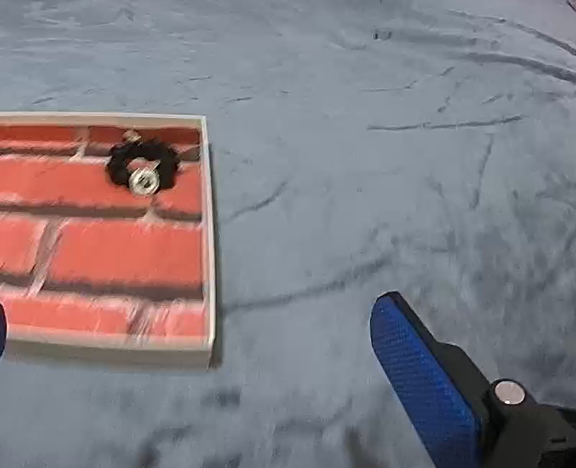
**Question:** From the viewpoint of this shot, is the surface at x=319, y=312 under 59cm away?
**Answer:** Yes.

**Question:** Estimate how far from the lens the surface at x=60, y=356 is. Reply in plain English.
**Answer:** The depth at the surface at x=60, y=356 is 24cm.

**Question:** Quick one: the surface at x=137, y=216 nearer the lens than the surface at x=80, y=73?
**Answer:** Yes.

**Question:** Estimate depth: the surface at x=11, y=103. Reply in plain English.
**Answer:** From where the picture was taken, the surface at x=11, y=103 is about 43cm away.

